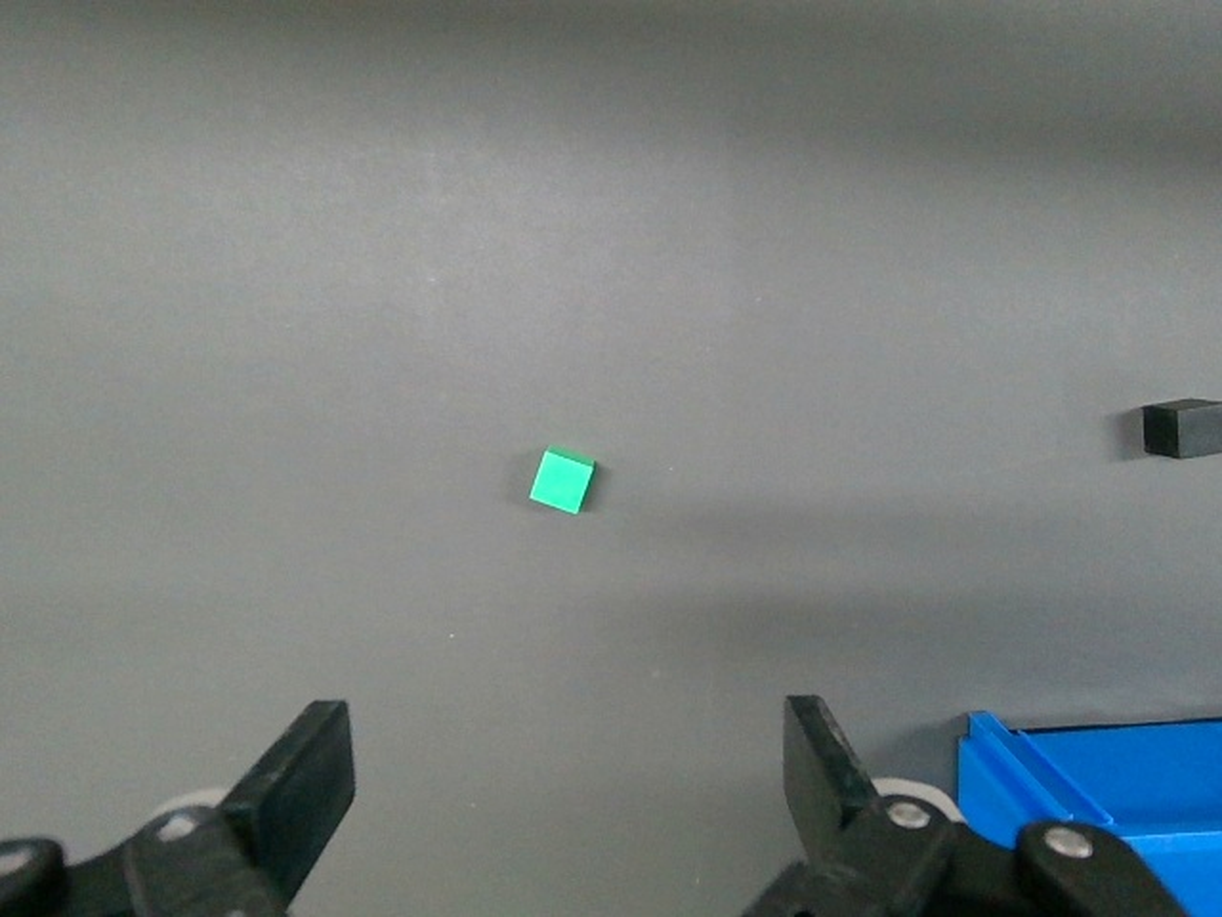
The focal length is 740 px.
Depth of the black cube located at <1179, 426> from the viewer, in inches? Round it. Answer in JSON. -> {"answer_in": 20}
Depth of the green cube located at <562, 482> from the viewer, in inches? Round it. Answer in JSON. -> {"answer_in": 21}
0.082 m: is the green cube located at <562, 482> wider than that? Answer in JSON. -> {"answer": false}
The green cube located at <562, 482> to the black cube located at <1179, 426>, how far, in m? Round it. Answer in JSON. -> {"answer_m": 0.43}
